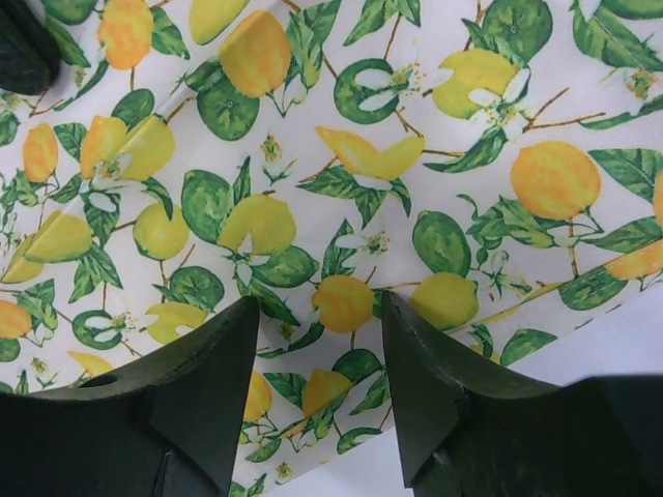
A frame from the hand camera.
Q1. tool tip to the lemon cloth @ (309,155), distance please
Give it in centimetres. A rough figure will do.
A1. 5

